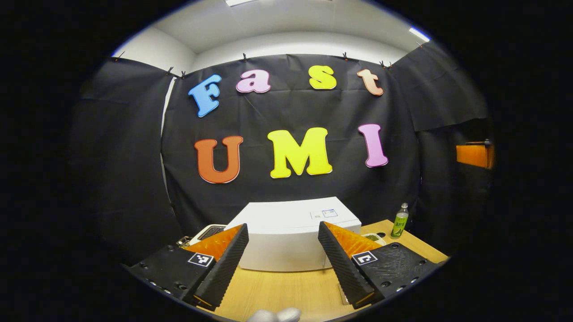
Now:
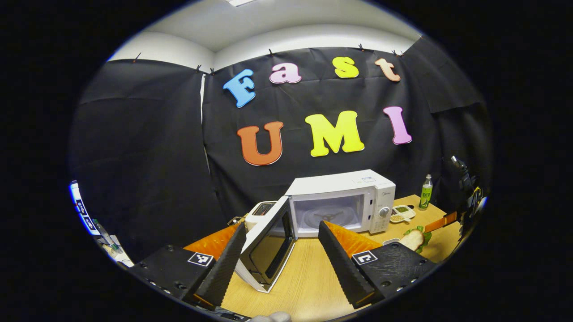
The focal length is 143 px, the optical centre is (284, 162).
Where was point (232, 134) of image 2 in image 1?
[189, 147]
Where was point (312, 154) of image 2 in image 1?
[272, 175]
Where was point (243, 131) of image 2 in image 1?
[201, 144]
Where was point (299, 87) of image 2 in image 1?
[266, 98]
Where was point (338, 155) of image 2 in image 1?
[301, 177]
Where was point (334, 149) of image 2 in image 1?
[297, 170]
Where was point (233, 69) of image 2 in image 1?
[202, 74]
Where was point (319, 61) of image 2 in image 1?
[294, 69]
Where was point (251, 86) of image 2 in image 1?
[216, 93]
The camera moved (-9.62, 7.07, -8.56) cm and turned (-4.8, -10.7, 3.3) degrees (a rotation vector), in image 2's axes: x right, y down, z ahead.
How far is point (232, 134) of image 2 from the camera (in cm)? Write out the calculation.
Same point in image 1: (189, 147)
Lens distortion: too large to triangulate
Estimated depth ≈ 94.1 cm
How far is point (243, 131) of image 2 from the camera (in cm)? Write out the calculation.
Same point in image 1: (201, 144)
Lens distortion: too large to triangulate
Estimated depth ≈ 93.4 cm
